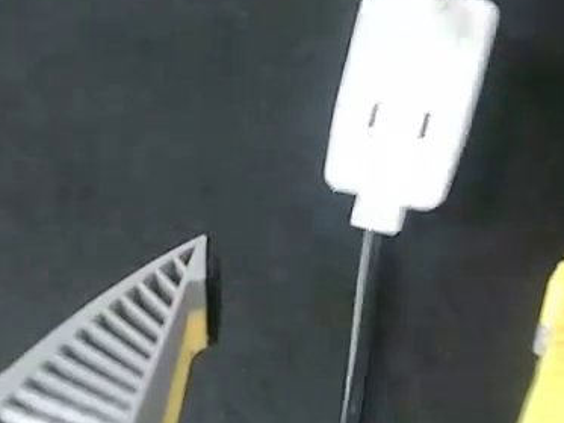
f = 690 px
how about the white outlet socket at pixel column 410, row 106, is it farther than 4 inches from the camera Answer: Yes.
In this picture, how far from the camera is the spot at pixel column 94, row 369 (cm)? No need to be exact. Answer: ~10 centimeters.
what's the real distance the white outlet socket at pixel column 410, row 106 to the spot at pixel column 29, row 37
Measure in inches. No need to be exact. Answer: ~4 inches.
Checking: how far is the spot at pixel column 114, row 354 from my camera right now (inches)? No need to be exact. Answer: ~4 inches.
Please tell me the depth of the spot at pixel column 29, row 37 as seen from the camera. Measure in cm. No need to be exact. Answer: ~19 centimeters.
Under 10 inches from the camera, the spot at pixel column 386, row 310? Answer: Yes.
